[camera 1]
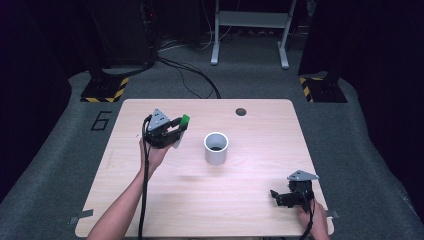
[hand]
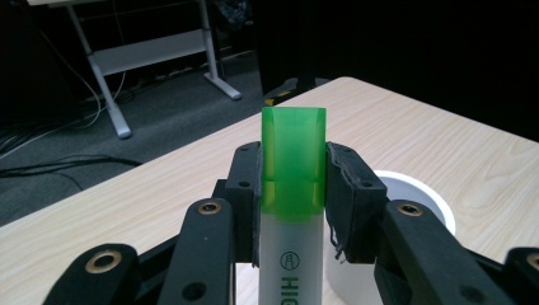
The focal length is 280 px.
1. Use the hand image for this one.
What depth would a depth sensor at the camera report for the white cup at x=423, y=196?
About 23.1 cm.
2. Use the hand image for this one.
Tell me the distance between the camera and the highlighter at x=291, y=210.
I'd estimate 9.8 cm.
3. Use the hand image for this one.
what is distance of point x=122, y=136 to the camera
Approximately 165.2 cm.
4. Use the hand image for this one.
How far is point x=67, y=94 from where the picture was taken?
Somewhere near 159.1 cm.
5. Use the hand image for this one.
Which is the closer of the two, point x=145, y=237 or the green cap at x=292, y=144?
The green cap at x=292, y=144 is nearer the lens.
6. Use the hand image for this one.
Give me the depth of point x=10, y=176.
Approximately 143.8 cm.
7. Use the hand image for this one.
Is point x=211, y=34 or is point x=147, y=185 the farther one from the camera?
That's point x=211, y=34.
